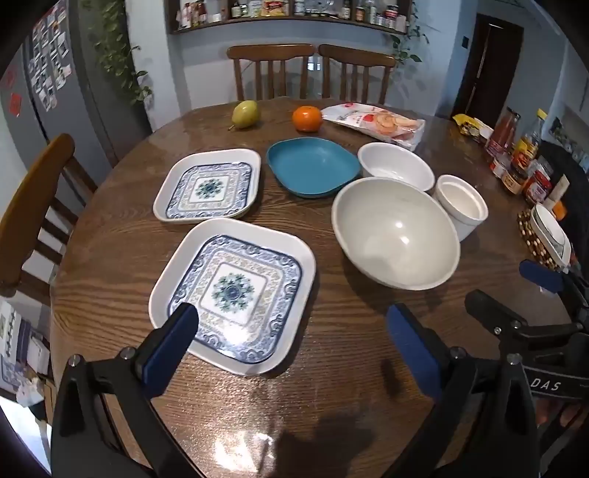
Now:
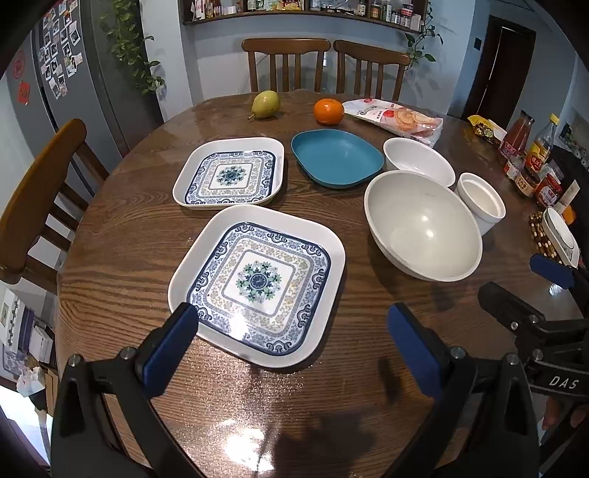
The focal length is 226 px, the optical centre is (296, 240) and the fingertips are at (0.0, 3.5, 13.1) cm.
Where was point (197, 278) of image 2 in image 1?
[176, 291]
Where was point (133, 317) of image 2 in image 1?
[120, 328]
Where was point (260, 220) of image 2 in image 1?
[234, 233]
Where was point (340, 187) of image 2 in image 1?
[315, 196]
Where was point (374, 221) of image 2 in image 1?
[343, 230]
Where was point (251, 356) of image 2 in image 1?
[225, 364]
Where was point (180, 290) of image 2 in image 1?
[160, 302]
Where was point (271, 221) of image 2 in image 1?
[245, 233]
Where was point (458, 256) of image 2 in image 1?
[434, 262]
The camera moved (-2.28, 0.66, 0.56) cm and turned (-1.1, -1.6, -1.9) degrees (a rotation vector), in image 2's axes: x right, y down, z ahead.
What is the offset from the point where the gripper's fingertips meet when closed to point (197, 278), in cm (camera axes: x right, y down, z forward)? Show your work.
Same point in image 1: (176, 291)
Lens distortion: too large to triangulate
Depth ≈ 21.0 cm
Right of the camera ≈ -10.0 cm
Down from the camera ≈ 3.8 cm
Offset = (right, down, depth) - fingertips = (-10.0, 3.8, 21.0) - (0.0, 3.5, 13.1) = (-10.0, 0.3, 7.9) cm
Between the fingers? no
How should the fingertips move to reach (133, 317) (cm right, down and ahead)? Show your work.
Same point in image 1: (120, 328)
Lens distortion: too large to triangulate
Depth ≈ 18.2 cm
Right of the camera ≈ -17.1 cm
Down from the camera ≈ 8.1 cm
Offset = (right, down, depth) - fingertips = (-17.1, 8.1, 18.2) - (0.0, 3.5, 13.1) = (-17.1, 4.6, 5.1) cm
Between the fingers? no
